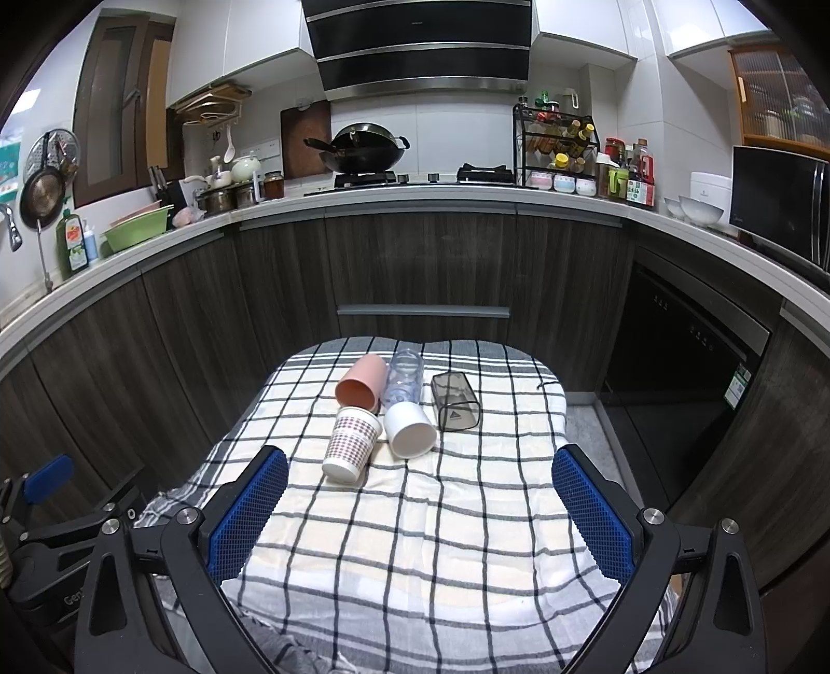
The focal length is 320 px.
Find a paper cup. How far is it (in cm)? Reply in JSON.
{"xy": [356, 431], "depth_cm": 42.3}
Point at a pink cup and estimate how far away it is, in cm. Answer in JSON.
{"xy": [361, 384], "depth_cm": 55.9}
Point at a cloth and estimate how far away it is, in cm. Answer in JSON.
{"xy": [454, 558], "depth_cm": 31.5}
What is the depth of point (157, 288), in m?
0.652
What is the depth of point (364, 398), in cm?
55.5
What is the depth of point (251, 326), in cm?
116.2
